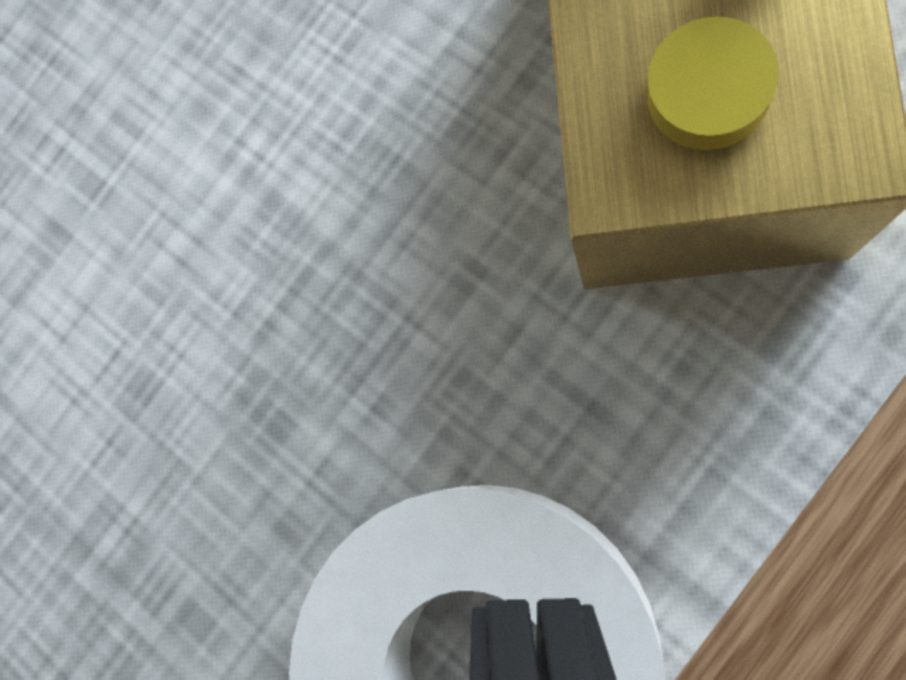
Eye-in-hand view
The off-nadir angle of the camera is 14 degrees.
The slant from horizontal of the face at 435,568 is 0 degrees.
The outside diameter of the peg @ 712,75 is 2 cm.
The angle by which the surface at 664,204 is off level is 0 degrees.
